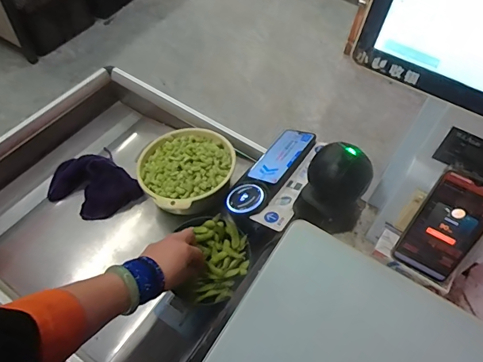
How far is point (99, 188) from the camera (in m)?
0.834
